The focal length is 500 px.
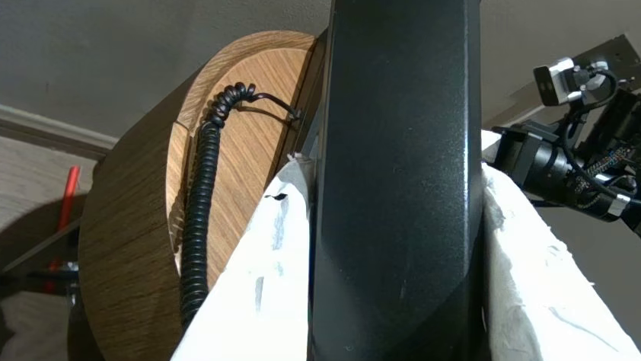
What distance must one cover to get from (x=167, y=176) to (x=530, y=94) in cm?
67.1

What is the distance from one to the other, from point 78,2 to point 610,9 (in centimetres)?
64.8

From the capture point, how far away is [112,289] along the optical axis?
0.382m

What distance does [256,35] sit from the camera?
460 millimetres

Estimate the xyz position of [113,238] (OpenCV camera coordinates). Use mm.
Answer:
(-157, 45, 385)

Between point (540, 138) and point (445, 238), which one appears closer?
point (445, 238)

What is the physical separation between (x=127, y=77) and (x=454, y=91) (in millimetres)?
683

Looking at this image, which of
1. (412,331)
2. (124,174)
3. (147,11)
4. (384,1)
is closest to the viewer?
(412,331)

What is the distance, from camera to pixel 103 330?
39.6 cm

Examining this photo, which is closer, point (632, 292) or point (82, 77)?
point (82, 77)

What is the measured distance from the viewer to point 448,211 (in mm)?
92

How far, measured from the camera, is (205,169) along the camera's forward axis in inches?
14.21

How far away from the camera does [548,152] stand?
456 mm

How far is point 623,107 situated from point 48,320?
836mm

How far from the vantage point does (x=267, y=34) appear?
0.471 meters

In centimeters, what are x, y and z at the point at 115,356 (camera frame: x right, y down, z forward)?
(-15.9, 13.8, 39.0)

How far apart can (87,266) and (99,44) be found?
34.0 cm

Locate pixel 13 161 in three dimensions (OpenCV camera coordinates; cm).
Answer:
(-48.7, -3.0, 81.6)

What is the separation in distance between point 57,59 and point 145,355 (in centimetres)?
46.3

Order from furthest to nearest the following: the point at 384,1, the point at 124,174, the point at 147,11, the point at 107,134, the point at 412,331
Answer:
the point at 107,134
the point at 147,11
the point at 124,174
the point at 384,1
the point at 412,331

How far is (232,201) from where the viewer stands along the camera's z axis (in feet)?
1.262

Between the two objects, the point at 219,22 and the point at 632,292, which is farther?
the point at 632,292

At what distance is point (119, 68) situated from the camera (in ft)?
2.254
